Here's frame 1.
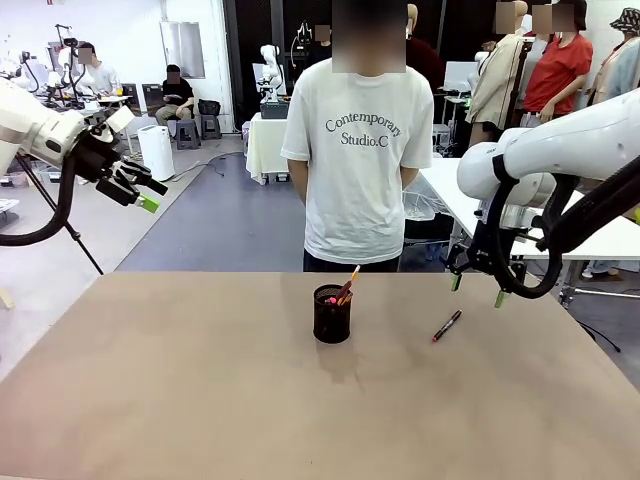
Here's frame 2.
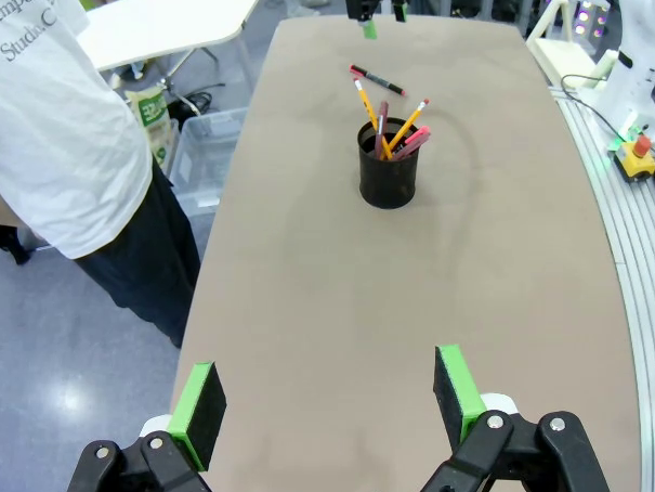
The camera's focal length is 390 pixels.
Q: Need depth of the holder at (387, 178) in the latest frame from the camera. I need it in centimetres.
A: 50.1 centimeters
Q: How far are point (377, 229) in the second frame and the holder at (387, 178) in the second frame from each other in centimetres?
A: 7.5 centimeters
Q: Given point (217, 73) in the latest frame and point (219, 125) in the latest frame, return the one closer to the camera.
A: Point (219, 125) in the latest frame
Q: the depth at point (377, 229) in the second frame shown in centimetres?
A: 53.8 centimeters
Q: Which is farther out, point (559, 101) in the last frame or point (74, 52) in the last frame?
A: Point (559, 101) in the last frame
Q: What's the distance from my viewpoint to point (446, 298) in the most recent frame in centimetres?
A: 47.7 centimeters
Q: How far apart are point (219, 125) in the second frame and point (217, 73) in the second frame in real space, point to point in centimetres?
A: 76.1 centimeters
